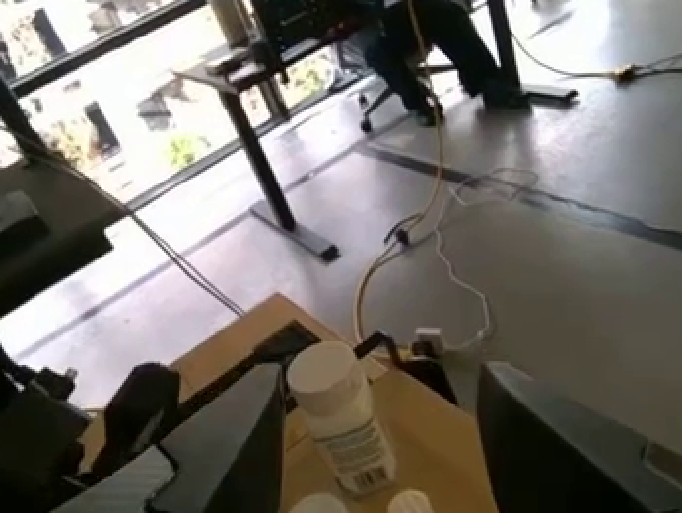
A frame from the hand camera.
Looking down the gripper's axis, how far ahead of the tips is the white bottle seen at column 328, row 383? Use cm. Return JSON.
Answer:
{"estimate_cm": 19.9}
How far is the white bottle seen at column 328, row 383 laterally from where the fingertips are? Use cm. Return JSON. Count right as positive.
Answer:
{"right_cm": -1.2}
